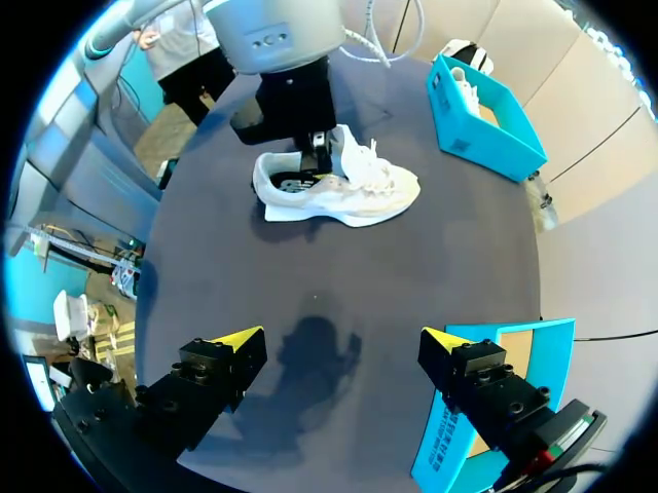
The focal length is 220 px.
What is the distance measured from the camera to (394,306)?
359mm

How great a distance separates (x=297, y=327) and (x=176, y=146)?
1.893 m

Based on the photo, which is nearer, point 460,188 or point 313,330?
point 313,330

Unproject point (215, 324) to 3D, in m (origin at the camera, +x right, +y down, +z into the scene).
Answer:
(-0.227, 0.126, 0.320)

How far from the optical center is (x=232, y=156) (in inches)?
15.83

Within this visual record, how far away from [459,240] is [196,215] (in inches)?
21.28

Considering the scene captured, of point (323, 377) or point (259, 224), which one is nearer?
point (323, 377)

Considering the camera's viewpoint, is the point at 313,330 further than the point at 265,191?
Yes

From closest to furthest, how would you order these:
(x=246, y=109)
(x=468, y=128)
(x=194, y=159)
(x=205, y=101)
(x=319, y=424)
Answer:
1. (x=246, y=109)
2. (x=319, y=424)
3. (x=468, y=128)
4. (x=194, y=159)
5. (x=205, y=101)

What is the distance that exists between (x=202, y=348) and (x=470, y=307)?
0.439 m

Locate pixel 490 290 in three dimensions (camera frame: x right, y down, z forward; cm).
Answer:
(31.7, 8.1, 38.4)

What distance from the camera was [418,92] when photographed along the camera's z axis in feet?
1.711

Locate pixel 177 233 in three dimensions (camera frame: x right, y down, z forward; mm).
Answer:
(-343, -39, 350)

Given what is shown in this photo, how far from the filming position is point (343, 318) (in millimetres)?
346

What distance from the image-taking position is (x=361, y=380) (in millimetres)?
322

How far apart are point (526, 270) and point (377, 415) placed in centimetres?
48.9

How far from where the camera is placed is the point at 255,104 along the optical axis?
182 mm

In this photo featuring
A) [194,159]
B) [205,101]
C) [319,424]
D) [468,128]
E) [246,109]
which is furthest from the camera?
[205,101]

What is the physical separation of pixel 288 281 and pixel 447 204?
35.7cm

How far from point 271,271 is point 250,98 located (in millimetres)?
503

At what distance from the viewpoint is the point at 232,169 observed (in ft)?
1.293

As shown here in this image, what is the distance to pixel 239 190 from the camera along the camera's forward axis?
15.11 inches

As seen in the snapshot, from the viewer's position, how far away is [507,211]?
0.441 meters
